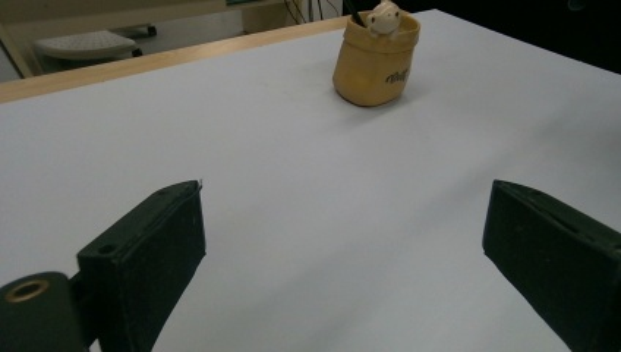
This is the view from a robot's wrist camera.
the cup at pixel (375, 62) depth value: 12.2 in.
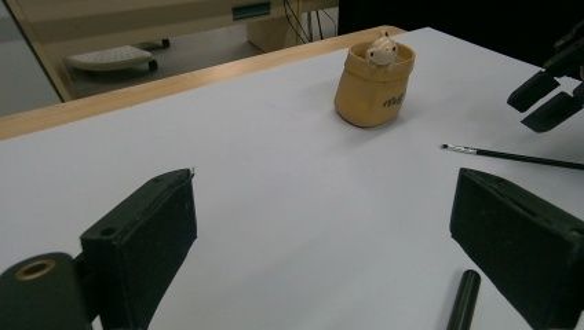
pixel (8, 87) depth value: 42.3 in.
